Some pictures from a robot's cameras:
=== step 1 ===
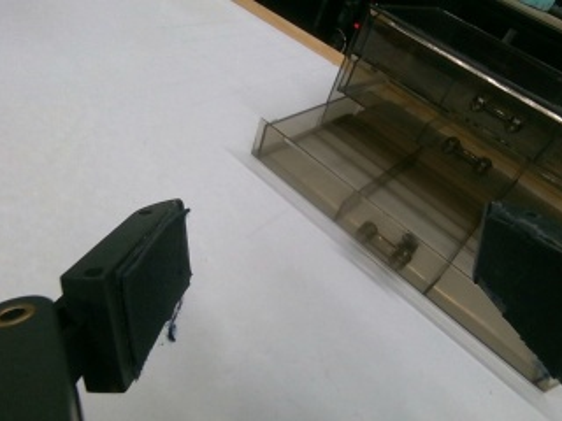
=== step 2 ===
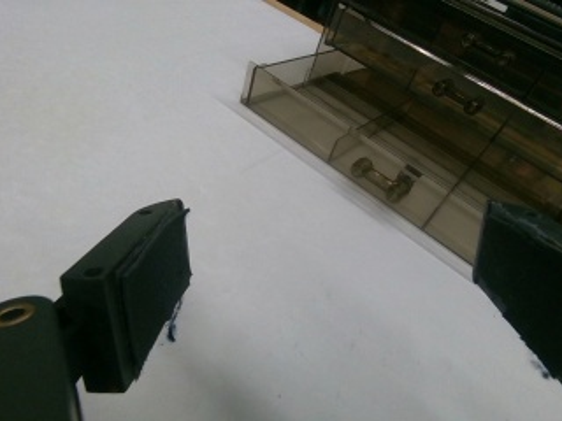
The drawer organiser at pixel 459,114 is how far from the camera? 261 mm.
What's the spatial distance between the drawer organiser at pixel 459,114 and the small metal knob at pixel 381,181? approx 93 mm
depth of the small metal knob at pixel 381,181 Maybe 220 mm.
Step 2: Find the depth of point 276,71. That's 268 mm.
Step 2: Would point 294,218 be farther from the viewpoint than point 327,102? nope
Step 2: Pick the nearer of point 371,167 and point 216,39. Point 371,167 is closer to the camera.
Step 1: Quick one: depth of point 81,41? Approximately 321 mm.
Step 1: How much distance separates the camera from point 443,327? That's 213 mm.
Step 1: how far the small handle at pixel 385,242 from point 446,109 Looks like 108 mm.
